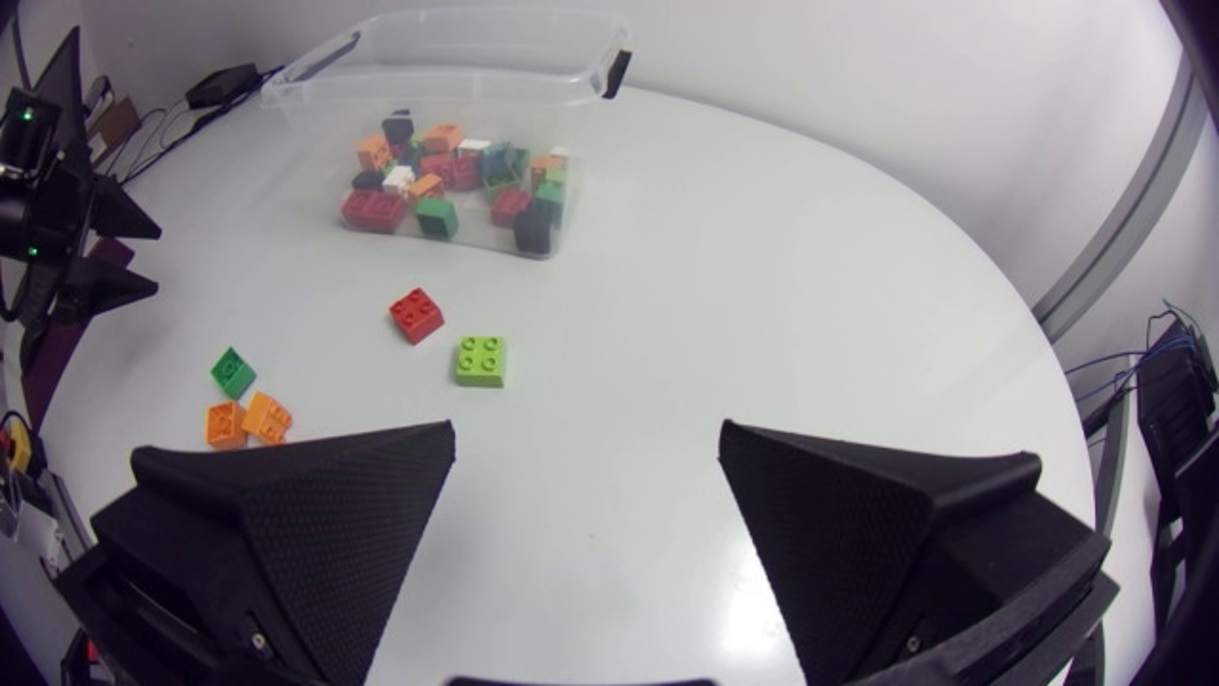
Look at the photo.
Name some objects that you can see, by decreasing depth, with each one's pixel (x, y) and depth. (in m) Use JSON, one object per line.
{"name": "red toy brick", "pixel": [362, 208], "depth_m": 0.356}
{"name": "green toy brick", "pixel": [437, 218], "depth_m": 0.354}
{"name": "red toy brick", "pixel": [511, 202], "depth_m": 0.322}
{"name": "orange toy brick", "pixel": [429, 185], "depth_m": 0.321}
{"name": "green toy brick", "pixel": [553, 195], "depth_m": 0.309}
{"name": "red toy brick", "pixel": [416, 315], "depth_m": 0.308}
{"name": "red toy brick", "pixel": [467, 176], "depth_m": 0.304}
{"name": "red toy brick", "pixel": [442, 166], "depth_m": 0.299}
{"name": "orange toy brick", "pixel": [374, 153], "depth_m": 0.294}
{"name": "lime green toy brick", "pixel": [479, 361], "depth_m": 0.292}
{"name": "orange toy brick", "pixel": [442, 138], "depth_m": 0.274}
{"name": "lime green toy brick", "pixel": [229, 372], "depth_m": 0.269}
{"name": "clear plastic bin", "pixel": [456, 124], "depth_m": 0.261}
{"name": "orange toy brick", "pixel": [267, 420], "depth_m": 0.241}

